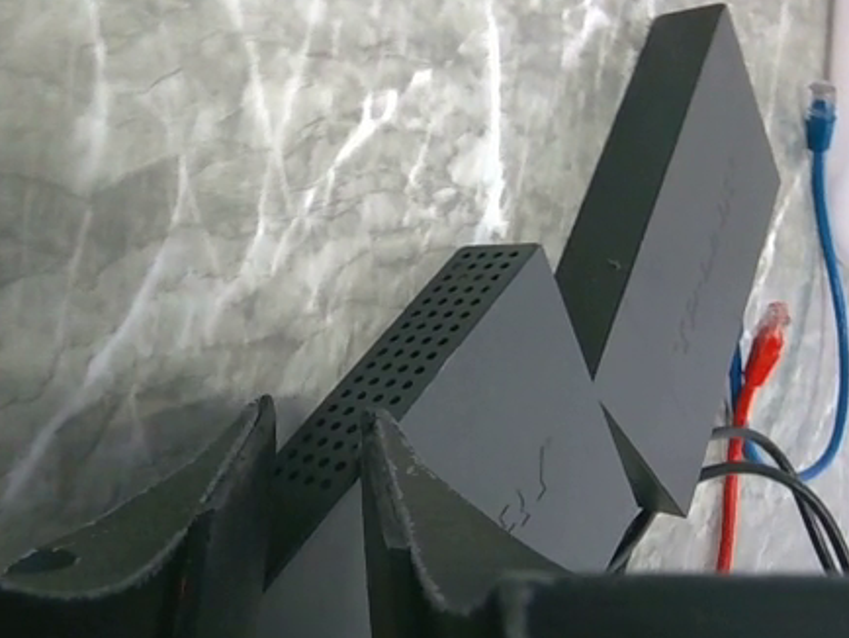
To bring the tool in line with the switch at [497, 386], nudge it right.
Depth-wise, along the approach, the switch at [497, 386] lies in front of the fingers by 2.4 centimetres.
